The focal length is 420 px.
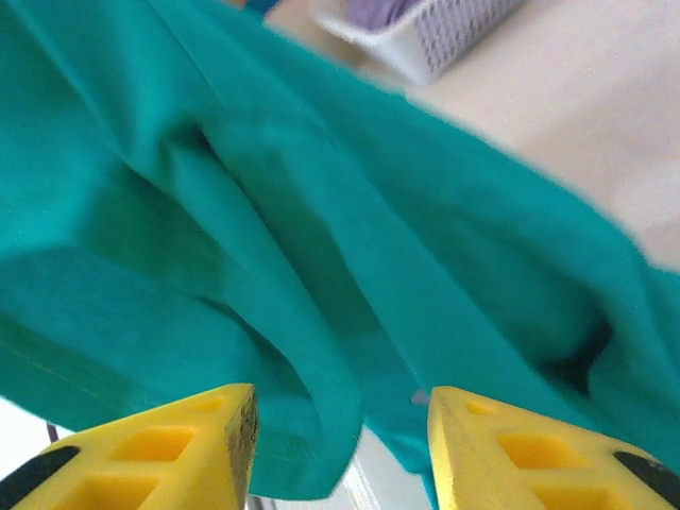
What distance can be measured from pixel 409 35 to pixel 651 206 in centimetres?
29.4

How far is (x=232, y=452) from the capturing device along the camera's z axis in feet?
0.25

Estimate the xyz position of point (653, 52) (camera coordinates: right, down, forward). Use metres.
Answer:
(0.283, -0.181, 0.371)

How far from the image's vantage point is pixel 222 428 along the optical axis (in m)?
0.07

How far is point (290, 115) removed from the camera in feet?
0.33

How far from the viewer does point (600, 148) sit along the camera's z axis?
350 mm

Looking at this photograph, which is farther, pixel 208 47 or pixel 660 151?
pixel 660 151

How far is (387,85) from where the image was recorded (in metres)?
0.58

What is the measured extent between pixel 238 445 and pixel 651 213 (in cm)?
33.8

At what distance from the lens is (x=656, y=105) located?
1.125ft

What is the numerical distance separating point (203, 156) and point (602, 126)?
0.38 m

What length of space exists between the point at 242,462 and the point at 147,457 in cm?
1.9

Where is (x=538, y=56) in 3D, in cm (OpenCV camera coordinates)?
(21.7, -21.5, 44.8)

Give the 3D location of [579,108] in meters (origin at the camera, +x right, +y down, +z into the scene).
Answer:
(0.224, -0.135, 0.383)

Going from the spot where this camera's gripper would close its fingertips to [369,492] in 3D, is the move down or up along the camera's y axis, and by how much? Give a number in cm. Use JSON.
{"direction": "down", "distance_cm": 14.1}

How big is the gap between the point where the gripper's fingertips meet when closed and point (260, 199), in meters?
0.05

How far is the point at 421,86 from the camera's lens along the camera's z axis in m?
0.54

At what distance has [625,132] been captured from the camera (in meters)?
0.34

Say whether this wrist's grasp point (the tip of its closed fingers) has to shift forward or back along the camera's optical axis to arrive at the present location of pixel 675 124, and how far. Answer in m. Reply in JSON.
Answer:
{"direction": "forward", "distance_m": 0.231}

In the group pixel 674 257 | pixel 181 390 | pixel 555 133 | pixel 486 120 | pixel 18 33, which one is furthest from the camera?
pixel 486 120

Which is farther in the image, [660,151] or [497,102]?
[497,102]

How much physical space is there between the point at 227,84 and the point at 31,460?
82 millimetres

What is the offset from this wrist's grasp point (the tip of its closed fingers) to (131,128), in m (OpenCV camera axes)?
(-0.050, -0.063, 0.003)

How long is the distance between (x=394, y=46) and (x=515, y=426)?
0.47 metres

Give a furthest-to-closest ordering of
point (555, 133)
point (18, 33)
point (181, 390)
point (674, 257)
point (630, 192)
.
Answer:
point (555, 133) → point (630, 192) → point (674, 257) → point (181, 390) → point (18, 33)

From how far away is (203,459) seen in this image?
0.201 feet

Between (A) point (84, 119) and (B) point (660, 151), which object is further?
(B) point (660, 151)
